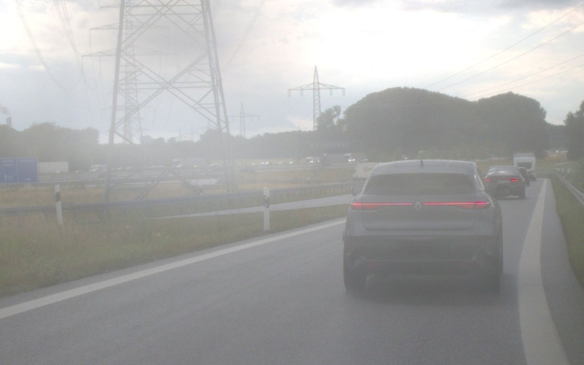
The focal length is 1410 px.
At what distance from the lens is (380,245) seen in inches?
581

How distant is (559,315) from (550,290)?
262 cm

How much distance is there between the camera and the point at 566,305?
14.7 meters

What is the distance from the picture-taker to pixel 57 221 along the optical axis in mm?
29488

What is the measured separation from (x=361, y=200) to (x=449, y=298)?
137cm

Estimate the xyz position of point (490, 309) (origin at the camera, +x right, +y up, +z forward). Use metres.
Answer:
(2.05, -1.31, 14.59)

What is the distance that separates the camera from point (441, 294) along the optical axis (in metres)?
14.7

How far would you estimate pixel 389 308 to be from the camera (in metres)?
14.8

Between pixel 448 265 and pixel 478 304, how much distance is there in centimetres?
51

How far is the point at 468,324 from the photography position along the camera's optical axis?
574 inches

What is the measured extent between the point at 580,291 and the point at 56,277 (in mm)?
6711

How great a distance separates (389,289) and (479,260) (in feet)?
3.24

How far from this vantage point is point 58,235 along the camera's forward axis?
29.1 meters

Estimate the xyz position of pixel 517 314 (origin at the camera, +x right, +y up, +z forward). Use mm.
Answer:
(2320, -1348, 14469)

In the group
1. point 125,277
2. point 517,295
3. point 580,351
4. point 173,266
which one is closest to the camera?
point 580,351

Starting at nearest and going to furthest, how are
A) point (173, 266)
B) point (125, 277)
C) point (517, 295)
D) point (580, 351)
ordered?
point (580, 351) → point (517, 295) → point (125, 277) → point (173, 266)

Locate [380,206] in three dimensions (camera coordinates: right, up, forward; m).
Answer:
(0.93, -0.25, 14.79)

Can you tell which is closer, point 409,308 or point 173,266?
point 409,308

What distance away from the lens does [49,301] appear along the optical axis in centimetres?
1498

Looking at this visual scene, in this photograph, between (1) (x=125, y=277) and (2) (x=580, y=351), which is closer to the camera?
(2) (x=580, y=351)

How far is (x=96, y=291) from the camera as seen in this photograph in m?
16.3

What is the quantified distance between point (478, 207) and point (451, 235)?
0.41 metres

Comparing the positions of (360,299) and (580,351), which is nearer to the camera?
(580,351)
